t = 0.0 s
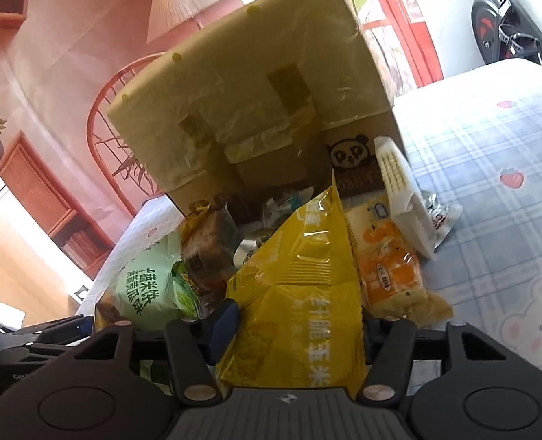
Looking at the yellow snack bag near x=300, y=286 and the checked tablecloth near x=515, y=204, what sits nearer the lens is the yellow snack bag.
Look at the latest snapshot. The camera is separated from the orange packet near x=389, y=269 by 18 cm.
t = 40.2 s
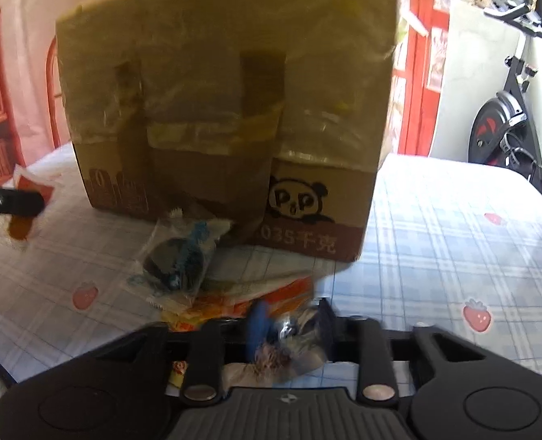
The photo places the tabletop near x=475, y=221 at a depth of 28 cm.
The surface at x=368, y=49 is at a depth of 14 cm.
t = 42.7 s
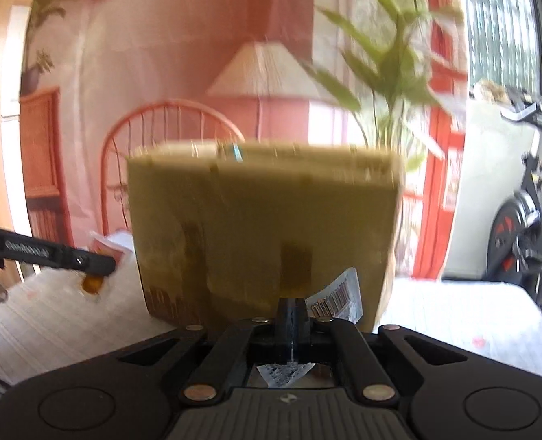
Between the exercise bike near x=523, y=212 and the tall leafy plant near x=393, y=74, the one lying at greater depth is the exercise bike.
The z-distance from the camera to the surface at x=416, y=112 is 60 cm.
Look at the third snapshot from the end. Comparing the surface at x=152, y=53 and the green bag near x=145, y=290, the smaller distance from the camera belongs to the green bag near x=145, y=290.
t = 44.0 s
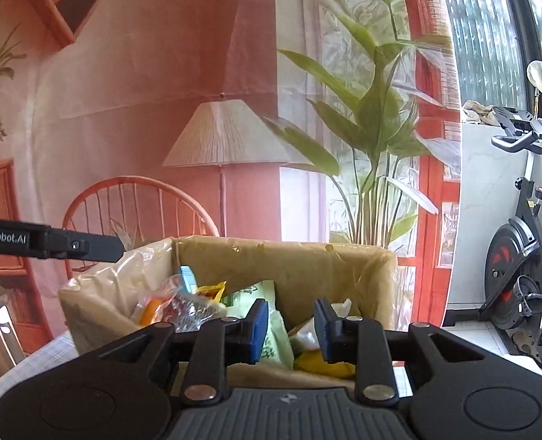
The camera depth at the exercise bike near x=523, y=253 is 87 cm.
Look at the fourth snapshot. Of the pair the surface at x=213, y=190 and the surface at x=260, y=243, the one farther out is the surface at x=213, y=190.
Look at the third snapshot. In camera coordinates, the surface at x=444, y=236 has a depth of 68 cm.
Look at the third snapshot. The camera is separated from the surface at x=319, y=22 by 56 cm.
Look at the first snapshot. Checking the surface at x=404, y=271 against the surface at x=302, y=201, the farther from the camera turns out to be the surface at x=302, y=201.
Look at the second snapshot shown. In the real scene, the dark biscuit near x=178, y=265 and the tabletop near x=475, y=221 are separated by 29 cm, point to point.
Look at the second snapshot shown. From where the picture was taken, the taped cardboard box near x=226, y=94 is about 19 cm away.
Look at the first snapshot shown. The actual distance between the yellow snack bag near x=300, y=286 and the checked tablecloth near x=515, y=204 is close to 21 cm.
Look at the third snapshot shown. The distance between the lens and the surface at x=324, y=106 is 62 cm.
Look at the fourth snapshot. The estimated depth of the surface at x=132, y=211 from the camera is 58 cm.
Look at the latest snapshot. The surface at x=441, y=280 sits 60 cm from the camera.
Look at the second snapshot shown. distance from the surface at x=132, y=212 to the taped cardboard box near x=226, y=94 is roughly 17 cm
